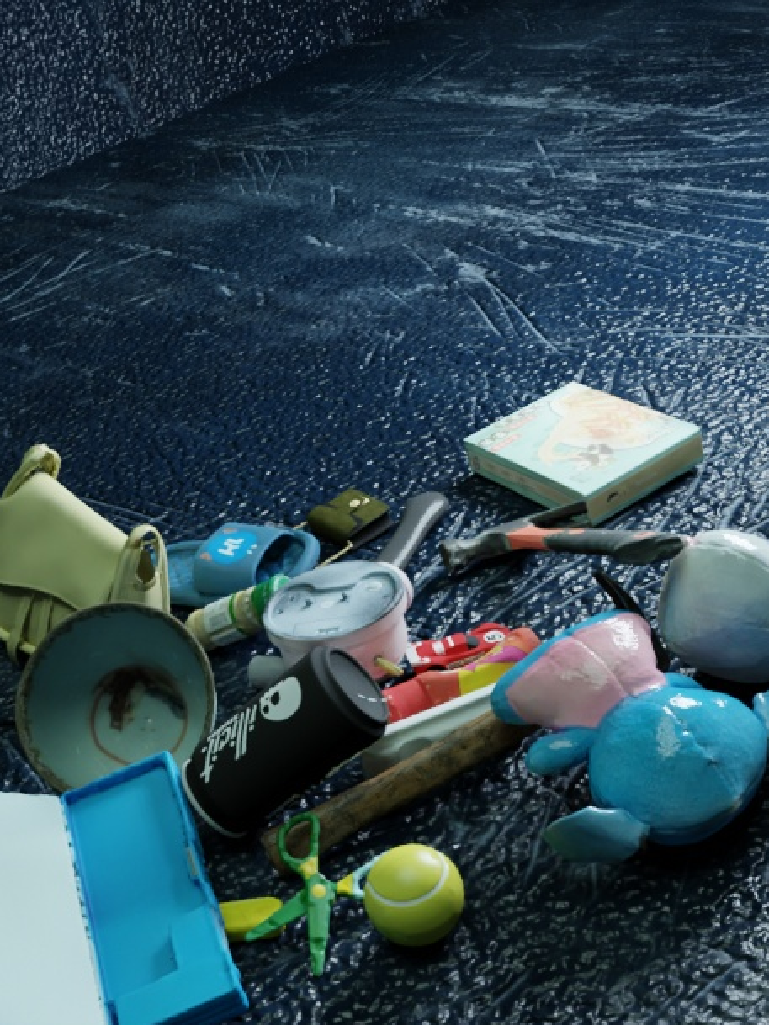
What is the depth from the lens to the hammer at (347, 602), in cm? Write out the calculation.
Edge pixels: (251, 683), (446, 498)
Actual size across the view ≈ 24.2 cm
Size in pixels = √((446 − 251)² + (683 − 498)²) = 269 px
Focal length ≈ 1540 px
Distance from the camera = focal length × actual size ÷ size in pixels = 1540 × 24.2 ÷ 269 = 138.5 cm
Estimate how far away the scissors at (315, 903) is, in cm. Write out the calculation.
Edge pixels: (312, 811), (248, 940)
Actual size across the view ≈ 9.8 cm
Size in pixels = √((312 − 248)² + (940 − 811)²) = 144 px
Distance from the camera = focal length × actual size ÷ size in pixels = 1540 × 9.8 ÷ 144 = 104.8 cm
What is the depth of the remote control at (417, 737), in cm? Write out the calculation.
Edge pixels: (360, 761), (491, 690)
Actual size across the view ≈ 11.1 cm
Size in pixels = √((491 − 360)² + (761 − 690)²) = 149 px
Distance from the camera = focal length × actual size ÷ size in pixels = 1540 × 11.1 ÷ 149 = 114.7 cm
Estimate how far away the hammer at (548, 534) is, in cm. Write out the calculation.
Edge pixels: (440, 546), (687, 537)
Actual size across the view ≈ 20.1 cm
Size in pixels = √((687 − 440)² + (546 − 537)²) = 247 px
Distance from the camera = focal length × actual size ÷ size in pixels = 1540 × 20.1 ÷ 247 = 125.3 cm
